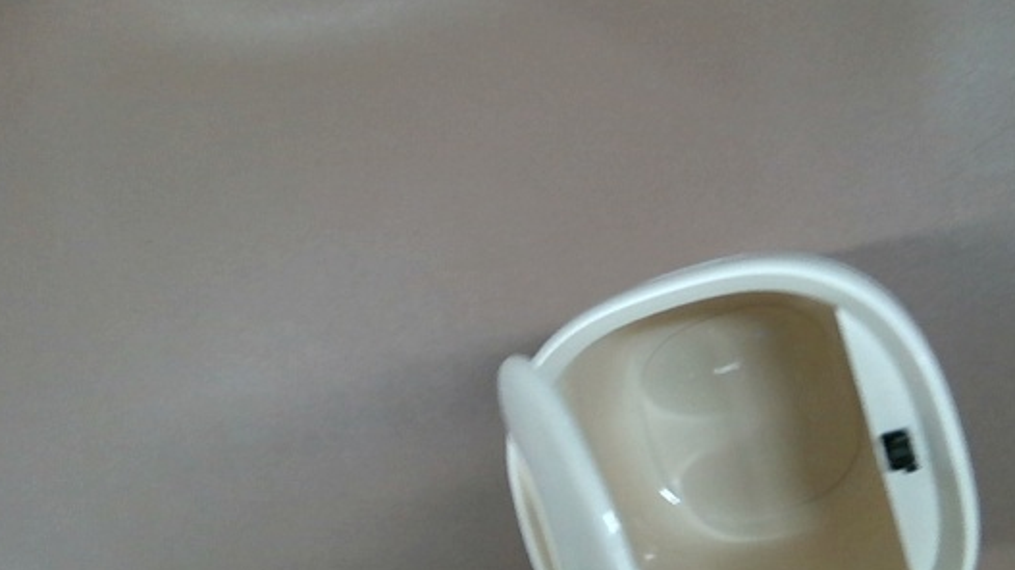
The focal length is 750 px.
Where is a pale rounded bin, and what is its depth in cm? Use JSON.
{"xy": [738, 466], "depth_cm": 33.5}
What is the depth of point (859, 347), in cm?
20.4
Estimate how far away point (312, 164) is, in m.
0.382
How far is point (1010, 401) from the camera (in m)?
0.322
